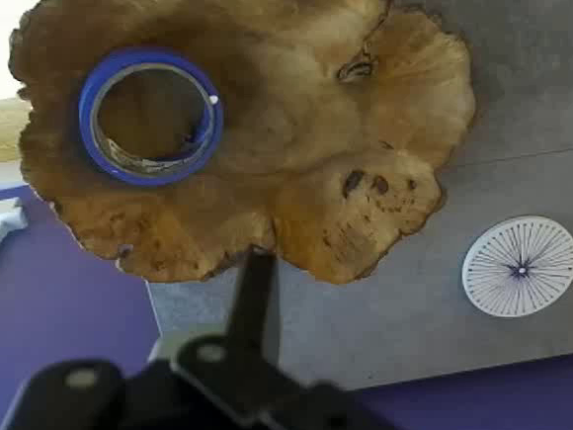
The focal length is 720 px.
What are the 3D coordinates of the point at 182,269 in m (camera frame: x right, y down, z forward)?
(-0.074, 0.039, 0.526)

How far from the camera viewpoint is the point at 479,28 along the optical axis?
543 millimetres

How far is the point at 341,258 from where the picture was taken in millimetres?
537

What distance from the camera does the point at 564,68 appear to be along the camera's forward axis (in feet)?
1.84

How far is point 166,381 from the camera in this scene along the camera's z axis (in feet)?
0.39

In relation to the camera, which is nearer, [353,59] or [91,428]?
[91,428]

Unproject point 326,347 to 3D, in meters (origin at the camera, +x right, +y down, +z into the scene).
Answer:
(0.039, 0.125, 0.688)

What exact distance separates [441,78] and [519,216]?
0.18 metres

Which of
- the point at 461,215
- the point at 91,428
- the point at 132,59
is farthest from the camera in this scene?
the point at 461,215

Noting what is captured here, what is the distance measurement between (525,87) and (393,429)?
52.6cm

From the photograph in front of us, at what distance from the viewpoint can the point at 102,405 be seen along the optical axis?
0.10 m

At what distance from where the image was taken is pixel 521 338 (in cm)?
68.8

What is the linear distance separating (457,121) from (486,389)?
0.31m

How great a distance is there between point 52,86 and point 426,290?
364mm

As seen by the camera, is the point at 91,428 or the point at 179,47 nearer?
the point at 91,428

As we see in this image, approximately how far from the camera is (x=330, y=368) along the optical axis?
27.50 inches

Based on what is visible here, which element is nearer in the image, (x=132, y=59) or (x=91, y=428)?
(x=91, y=428)

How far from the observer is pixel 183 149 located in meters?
0.54

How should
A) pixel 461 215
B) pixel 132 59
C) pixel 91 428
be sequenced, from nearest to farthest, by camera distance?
pixel 91 428, pixel 132 59, pixel 461 215

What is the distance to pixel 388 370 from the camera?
705 mm

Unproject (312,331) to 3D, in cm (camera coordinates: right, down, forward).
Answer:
(2.5, 10.8, 67.7)

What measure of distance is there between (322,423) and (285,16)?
17.23 inches

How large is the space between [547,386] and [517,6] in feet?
1.20
